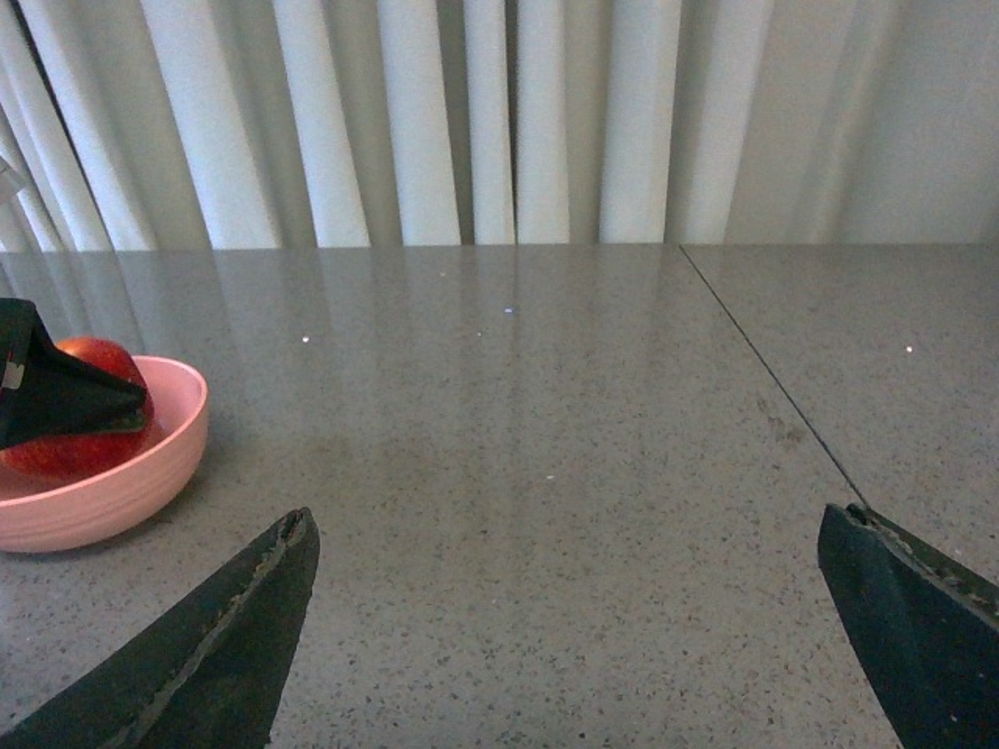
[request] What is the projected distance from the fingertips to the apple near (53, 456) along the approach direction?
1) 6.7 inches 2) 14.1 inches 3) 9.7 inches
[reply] 1
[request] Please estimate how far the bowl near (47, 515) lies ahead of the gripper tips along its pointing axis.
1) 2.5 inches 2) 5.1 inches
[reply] 2
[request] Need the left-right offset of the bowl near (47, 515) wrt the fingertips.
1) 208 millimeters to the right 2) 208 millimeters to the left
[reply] 2
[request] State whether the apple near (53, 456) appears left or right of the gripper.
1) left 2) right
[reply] 1
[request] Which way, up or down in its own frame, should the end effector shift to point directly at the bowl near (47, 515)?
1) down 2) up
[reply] 1
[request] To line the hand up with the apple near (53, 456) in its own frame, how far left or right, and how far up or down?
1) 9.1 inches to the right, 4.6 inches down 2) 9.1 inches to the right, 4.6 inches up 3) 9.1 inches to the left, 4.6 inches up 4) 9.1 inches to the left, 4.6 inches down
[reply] 4
